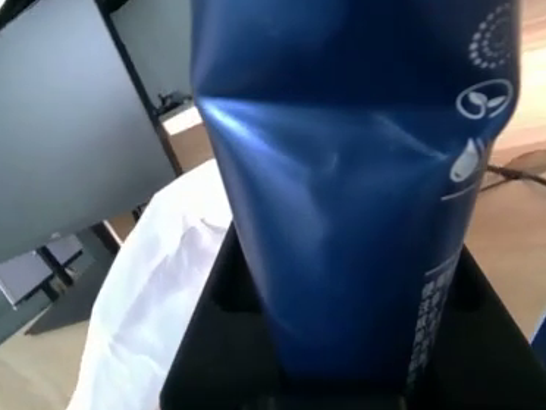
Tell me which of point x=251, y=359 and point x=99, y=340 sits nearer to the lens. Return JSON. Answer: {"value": "point x=251, y=359"}
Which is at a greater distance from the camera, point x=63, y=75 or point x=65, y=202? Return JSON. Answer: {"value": "point x=65, y=202"}
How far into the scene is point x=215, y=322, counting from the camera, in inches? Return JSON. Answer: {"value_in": 3.1}
